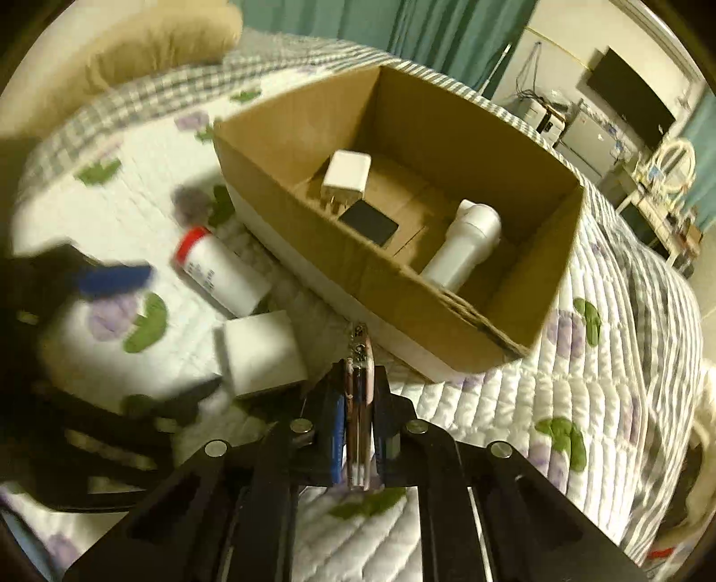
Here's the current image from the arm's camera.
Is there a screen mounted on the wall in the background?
Yes, a dark one.

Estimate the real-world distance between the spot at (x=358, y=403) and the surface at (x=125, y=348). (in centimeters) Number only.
18.3

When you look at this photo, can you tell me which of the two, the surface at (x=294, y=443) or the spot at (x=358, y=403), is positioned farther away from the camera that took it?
spot at (x=358, y=403)

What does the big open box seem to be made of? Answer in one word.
Cardboard

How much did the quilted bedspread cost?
Can't tell from the photo.

